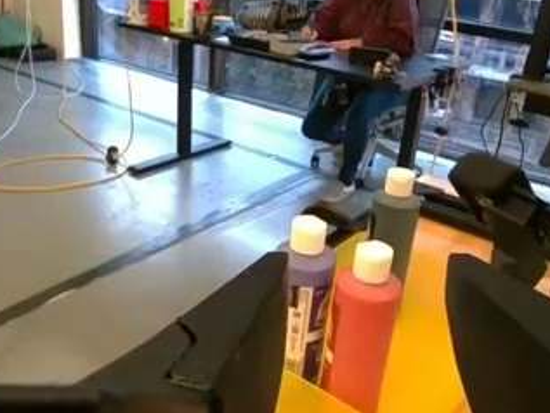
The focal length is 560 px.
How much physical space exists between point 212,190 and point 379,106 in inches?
37.39

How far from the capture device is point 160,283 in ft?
7.035

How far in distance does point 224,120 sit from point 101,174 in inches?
46.60

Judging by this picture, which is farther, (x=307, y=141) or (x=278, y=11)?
(x=307, y=141)

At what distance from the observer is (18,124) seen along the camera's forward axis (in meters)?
3.549

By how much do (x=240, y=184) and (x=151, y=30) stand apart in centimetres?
90.5

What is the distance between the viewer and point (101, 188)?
2841 millimetres

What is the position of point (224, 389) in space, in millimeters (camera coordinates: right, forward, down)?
(-5, 62, 20)

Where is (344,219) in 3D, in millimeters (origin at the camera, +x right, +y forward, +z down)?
(94, 746, 17)

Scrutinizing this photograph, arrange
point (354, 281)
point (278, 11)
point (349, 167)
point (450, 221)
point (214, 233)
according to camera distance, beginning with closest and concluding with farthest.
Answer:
1. point (354, 281)
2. point (450, 221)
3. point (214, 233)
4. point (278, 11)
5. point (349, 167)

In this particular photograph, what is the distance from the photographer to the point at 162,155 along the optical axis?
326.6cm

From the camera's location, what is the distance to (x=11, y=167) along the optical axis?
2955 mm

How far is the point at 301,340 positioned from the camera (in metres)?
0.451

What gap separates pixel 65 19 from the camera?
189.94 inches

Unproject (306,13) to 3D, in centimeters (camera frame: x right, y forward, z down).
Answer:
(16.3, 282.8, -99.2)

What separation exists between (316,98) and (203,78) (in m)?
1.743

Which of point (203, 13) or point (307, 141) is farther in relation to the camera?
point (307, 141)

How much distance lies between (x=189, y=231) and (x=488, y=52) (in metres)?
2.122

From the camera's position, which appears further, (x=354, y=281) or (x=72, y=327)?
(x=72, y=327)

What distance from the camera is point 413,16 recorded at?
257.5cm

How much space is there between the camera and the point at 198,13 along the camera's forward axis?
2553 mm

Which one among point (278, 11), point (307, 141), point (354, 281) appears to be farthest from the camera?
point (307, 141)

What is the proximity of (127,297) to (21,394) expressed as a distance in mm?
2098
